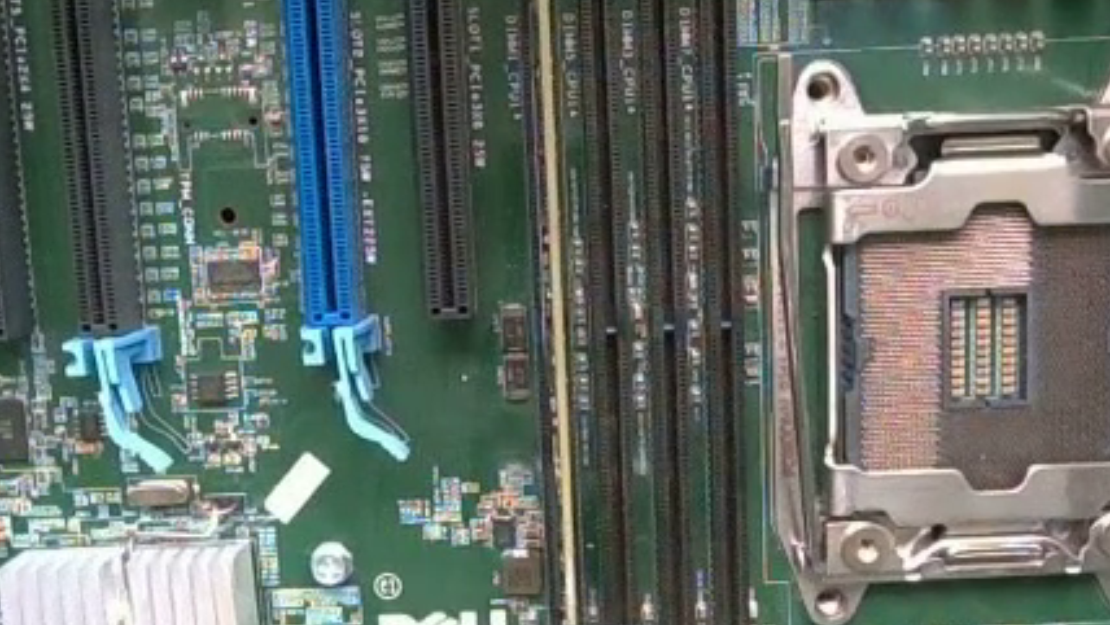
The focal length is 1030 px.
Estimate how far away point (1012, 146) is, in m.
0.177
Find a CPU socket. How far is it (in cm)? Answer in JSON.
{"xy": [986, 271], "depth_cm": 18.1}
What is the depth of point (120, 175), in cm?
18.2
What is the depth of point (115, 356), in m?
0.175
